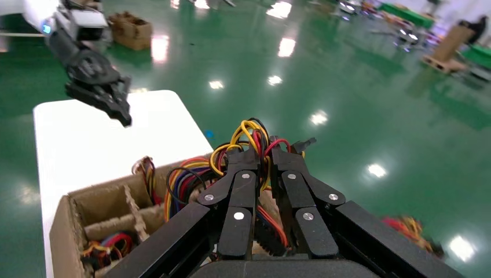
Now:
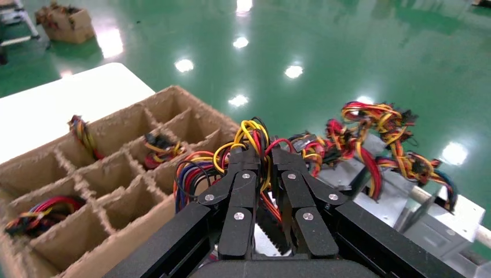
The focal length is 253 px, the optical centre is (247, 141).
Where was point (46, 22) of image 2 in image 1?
[115, 26]
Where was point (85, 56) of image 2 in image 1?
[137, 63]
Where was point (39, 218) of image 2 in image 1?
[107, 254]
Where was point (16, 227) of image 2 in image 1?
[88, 257]
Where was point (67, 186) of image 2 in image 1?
[129, 224]
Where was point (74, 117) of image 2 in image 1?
[147, 158]
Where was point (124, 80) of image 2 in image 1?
[177, 110]
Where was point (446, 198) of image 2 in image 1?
out of view
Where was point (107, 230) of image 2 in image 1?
out of view
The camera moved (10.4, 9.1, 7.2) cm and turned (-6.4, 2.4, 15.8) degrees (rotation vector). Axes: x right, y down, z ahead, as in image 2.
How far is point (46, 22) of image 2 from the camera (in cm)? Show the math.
Match in image 1: (115, 26)
Lens distortion: small
Without the rotation = (115, 26) rotated by (6.4, -2.4, -15.8) degrees = (61, 33)
Parallax in x = 61 - 46 = 15 px
Pixels from centre = 61 - 247 = -186 px
Depth = (focal length * move right - pixels from centre * move ahead) / parallax = (253 * 10.4 - (-186) * 7.2) / 15 = (2631.2 - (-1339.2)) / 15 = 3970.4 / 15 = 264.7 cm
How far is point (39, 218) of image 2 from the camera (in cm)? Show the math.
Match in image 1: (107, 254)
Lens distortion: small
Without the rotation = (107, 254) rotated by (6.4, -2.4, -15.8) degrees = (132, 257)
Parallax in x = 132 - 39 = 93 px
Pixels from centre = 132 - 247 = -115 px
Depth = (focal length * move right - pixels from centre * move ahead) / parallax = (253 * 10.4 - (-115) * 7.2) / 93 = (2631.2 - (-828)) / 93 = 3459.2 / 93 = 37.2 cm
